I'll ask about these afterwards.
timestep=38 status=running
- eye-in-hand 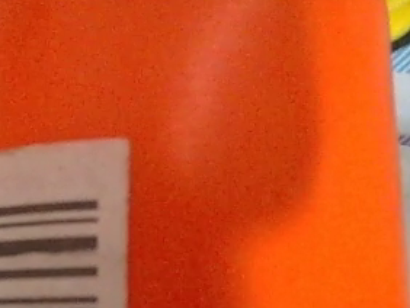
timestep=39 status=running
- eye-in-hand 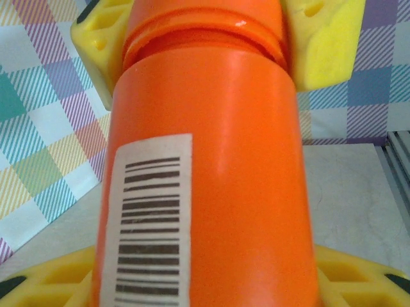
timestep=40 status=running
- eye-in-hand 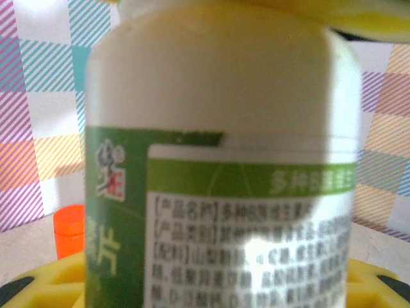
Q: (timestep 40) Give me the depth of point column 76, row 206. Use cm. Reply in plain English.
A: Maybe 36.5 cm.
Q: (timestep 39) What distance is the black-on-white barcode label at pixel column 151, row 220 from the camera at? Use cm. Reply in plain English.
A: About 5.0 cm.
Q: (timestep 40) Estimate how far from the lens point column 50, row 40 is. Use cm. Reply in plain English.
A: That's 45.8 cm.
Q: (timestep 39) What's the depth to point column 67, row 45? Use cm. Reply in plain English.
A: Point column 67, row 45 sits about 66.4 cm away.
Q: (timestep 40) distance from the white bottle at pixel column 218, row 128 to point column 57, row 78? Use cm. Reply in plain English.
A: Approximately 54.2 cm.
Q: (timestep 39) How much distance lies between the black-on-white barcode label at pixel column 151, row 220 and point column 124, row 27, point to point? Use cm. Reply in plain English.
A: My estimate is 6.2 cm.
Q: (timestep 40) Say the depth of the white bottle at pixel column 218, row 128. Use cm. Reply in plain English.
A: Depth: 4.1 cm.
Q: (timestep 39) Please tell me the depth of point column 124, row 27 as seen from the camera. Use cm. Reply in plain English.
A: Somewhere near 7.9 cm.
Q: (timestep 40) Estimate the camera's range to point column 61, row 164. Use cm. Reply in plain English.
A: Roughly 52.6 cm from the viewpoint.
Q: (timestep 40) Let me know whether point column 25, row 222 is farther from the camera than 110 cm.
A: no
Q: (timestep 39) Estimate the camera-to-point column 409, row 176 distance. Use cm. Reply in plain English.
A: Roughly 47.3 cm from the viewpoint.
